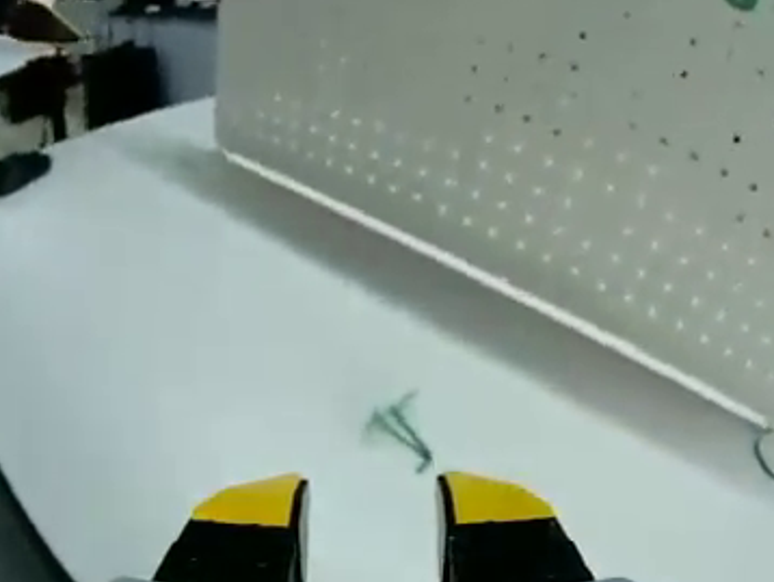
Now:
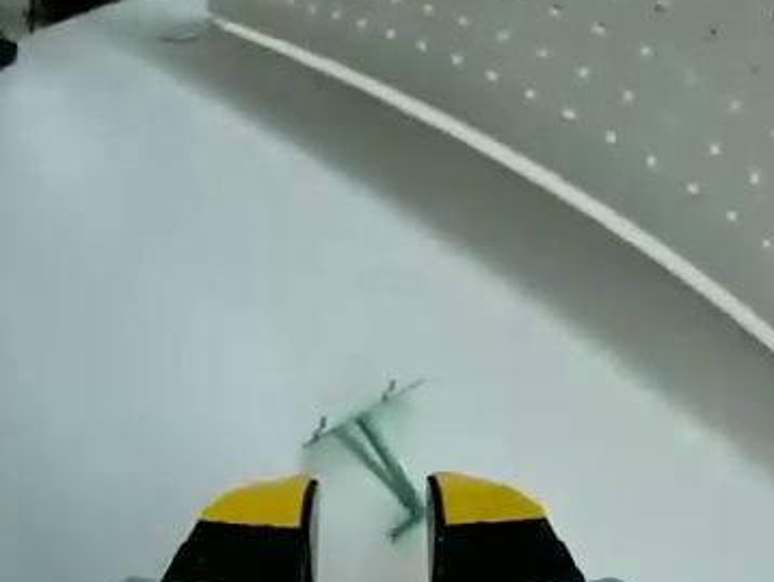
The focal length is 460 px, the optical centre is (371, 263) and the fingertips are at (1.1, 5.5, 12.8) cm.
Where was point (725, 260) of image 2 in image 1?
[626, 325]
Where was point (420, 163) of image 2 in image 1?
[406, 274]
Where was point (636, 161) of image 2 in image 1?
[564, 271]
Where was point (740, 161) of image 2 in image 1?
[632, 264]
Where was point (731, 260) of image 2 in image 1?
[631, 324]
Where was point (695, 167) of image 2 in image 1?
[603, 272]
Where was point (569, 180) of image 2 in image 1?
[514, 284]
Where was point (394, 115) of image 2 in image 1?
[379, 238]
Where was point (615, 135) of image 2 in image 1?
[549, 256]
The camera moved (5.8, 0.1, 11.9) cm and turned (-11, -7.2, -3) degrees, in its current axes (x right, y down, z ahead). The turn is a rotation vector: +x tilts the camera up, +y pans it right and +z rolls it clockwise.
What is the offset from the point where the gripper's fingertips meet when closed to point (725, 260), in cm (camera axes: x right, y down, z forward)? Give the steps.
Same point in image 1: (626, 325)
Lens distortion: too large to triangulate
Estimated depth ≈ 19.1 cm
Right of the camera ≈ 18.8 cm
Down from the camera ≈ -0.1 cm
From the fingertips = (right, down, depth) − fingertips = (18.8, -0.1, 19.1) − (1.1, 5.5, 12.8) = (17.7, -5.6, 6.3) cm
Between the fingers? no
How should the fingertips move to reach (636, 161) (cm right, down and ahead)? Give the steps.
Same point in image 1: (564, 271)
Lens distortion: too large to triangulate
Estimated depth ≈ 20.6 cm
Right of the camera ≈ 13.8 cm
Down from the camera ≈ -5.3 cm
From the fingertips = (right, down, depth) − fingertips = (13.8, -5.3, 20.6) − (1.1, 5.5, 12.8) = (12.7, -10.8, 7.8) cm
Between the fingers? no
